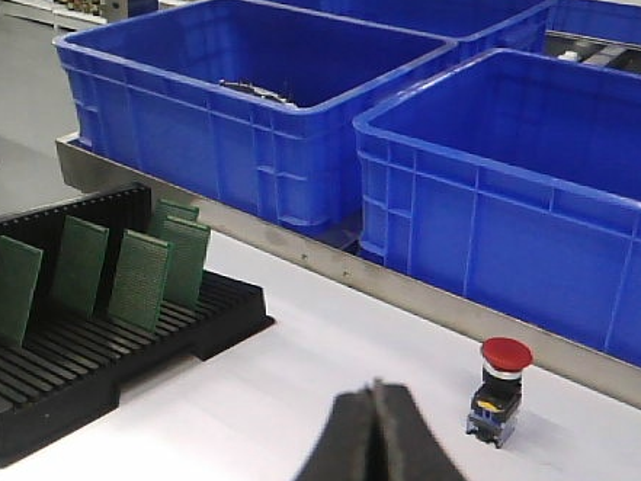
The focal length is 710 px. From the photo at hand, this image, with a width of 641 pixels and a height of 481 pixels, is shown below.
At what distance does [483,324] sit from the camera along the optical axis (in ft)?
2.212

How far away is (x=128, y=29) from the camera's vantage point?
101.4 centimetres

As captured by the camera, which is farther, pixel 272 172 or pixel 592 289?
pixel 272 172

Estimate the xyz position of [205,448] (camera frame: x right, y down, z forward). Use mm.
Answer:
(-82, 150, 523)

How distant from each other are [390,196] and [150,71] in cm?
32.8

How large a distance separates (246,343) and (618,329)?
1.069ft

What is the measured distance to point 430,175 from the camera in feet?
2.134

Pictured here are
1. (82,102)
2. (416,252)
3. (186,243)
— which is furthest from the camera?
(82,102)

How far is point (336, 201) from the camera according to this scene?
2.657 feet

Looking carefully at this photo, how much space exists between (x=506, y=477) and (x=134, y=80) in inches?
23.92

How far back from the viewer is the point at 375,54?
3.276ft

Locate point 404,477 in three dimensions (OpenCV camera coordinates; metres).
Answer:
(0.010, 0.028, 0.084)

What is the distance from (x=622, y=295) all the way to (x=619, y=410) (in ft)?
0.324

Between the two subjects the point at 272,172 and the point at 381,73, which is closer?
the point at 272,172

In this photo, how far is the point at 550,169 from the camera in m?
0.891

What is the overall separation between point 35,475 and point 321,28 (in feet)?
2.454

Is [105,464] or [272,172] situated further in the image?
[272,172]

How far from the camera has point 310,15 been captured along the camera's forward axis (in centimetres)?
105.1

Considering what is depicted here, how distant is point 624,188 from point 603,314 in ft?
0.973

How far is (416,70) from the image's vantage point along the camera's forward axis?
2.766ft

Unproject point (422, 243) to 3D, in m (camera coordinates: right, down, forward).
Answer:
(0.100, 0.003, 0.697)

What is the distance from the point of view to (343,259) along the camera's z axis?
0.760 metres

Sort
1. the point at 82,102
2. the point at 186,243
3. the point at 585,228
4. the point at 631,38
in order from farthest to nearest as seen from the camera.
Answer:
the point at 631,38, the point at 82,102, the point at 186,243, the point at 585,228
